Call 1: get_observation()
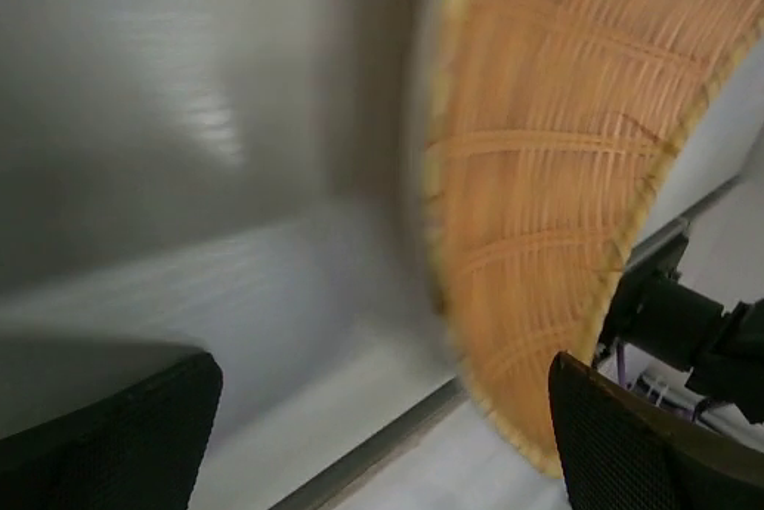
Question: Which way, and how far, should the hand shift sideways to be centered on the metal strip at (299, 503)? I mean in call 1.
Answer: 31 mm left

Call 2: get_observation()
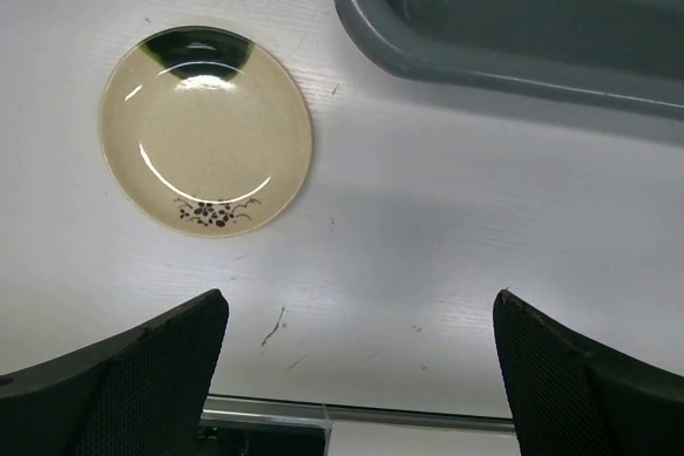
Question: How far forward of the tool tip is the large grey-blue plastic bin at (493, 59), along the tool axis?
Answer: 121 mm

